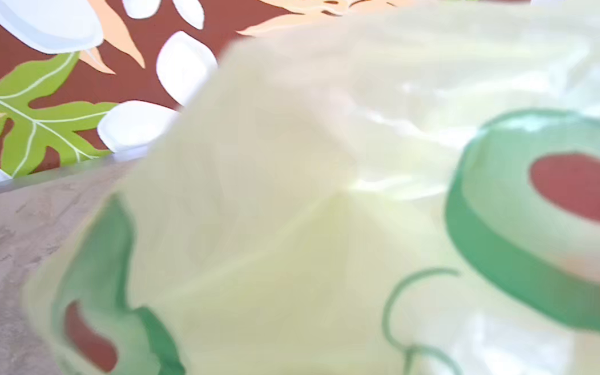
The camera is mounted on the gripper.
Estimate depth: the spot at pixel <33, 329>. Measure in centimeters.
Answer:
around 36.9 cm
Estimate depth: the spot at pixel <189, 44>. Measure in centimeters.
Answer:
around 45.8 cm
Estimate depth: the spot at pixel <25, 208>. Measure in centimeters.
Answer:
around 45.9 cm
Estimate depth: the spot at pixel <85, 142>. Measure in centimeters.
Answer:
around 51.1 cm
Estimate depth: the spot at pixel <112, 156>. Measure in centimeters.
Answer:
around 52.3 cm
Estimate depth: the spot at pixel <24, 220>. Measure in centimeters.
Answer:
around 45.0 cm
